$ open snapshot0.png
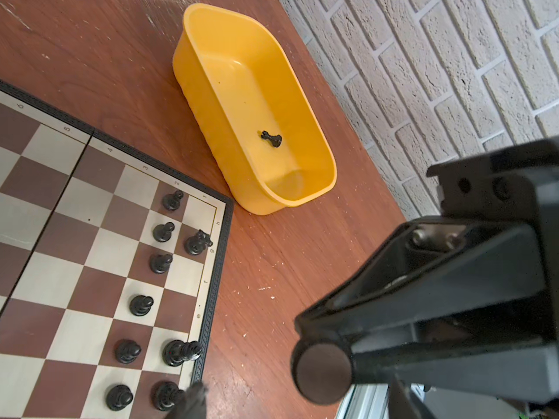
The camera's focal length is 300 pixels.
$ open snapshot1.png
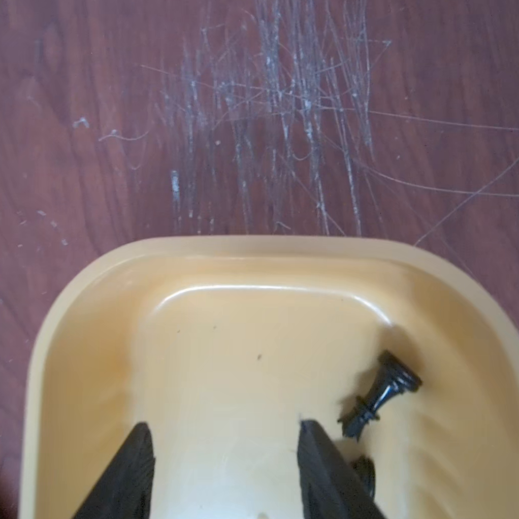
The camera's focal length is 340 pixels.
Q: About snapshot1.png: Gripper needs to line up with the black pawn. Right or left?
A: right
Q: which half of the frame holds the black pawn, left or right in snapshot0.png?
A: left
